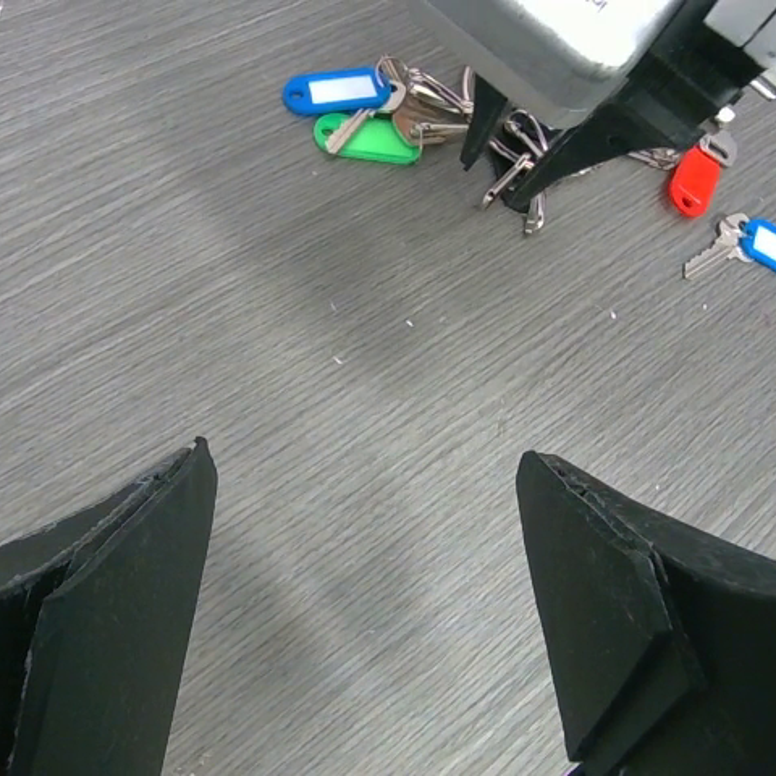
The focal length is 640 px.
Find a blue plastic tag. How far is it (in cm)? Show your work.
Position in the image: (341, 89)
Endpoints: (283, 97), (389, 86)
Size in pixels = sqrt((389 - 283)^2 + (97 - 86)^2) = 107 px
Real size ≈ 4.8 cm
Distance = focal length * real size / size in pixels = 640 * 4.8 / 107 = 28.7 cm
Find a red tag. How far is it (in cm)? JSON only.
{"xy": [697, 173], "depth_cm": 31.1}
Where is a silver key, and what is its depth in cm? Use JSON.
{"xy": [726, 249], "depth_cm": 30.6}
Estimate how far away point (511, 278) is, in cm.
27.8
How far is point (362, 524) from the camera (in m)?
0.236
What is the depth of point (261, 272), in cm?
25.5
